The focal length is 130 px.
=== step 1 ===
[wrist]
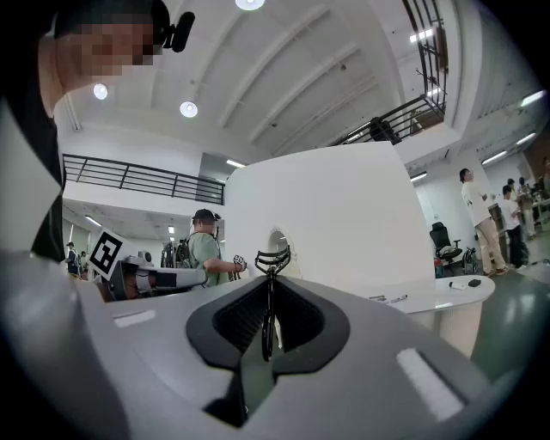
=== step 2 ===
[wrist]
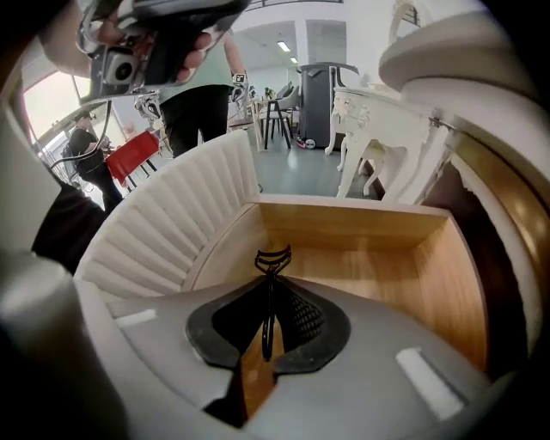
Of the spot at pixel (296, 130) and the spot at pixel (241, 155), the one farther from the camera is the spot at pixel (296, 130).
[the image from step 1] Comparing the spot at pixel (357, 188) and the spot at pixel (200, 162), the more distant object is the spot at pixel (200, 162).
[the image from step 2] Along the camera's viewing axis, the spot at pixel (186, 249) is 0.1 m out.
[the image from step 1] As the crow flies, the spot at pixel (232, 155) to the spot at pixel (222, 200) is 1.9 m.
